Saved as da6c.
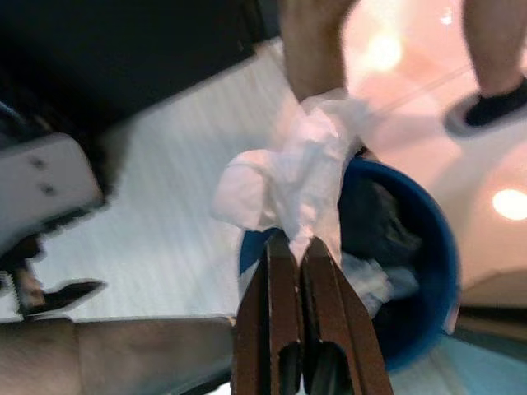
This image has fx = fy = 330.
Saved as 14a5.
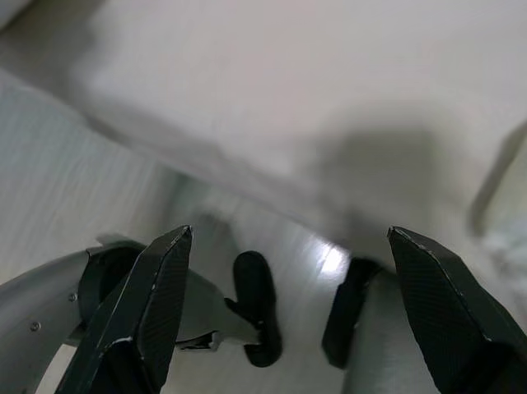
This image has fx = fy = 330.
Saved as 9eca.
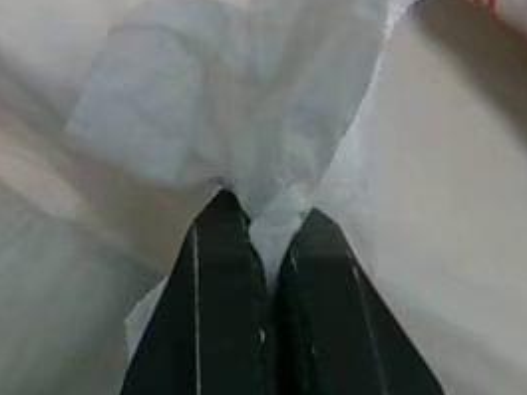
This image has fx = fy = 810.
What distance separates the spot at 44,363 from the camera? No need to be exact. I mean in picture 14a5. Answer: 237 millimetres
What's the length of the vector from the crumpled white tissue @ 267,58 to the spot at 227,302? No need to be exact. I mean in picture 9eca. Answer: 35 millimetres
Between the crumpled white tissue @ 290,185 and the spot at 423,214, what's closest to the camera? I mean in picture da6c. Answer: the crumpled white tissue @ 290,185
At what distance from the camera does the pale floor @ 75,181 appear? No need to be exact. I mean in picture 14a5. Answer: 718 millimetres
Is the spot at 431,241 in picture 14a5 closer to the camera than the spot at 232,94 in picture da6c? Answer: yes
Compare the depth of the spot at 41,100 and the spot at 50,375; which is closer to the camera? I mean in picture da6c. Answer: the spot at 50,375
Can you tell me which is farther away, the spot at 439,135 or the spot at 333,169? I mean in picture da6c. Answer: the spot at 439,135
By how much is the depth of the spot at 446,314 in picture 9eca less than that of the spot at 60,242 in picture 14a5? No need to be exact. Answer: 436 millimetres
